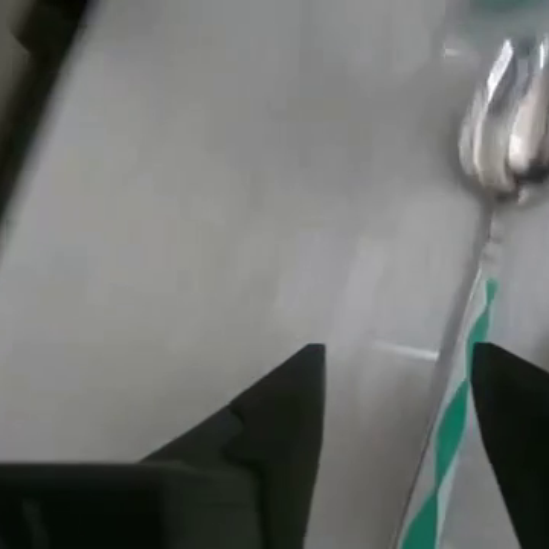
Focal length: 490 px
<question>how much to move the arm left or right and up or down so it lines up with the teal spoon located at (x=508, y=145)</question>
<answer>Right: 37mm, up: 40mm</answer>
<question>How far is the teal spoon located at (x=508, y=145) beyond where the jaws currently end, along the gripper axis?</question>
<answer>58mm</answer>
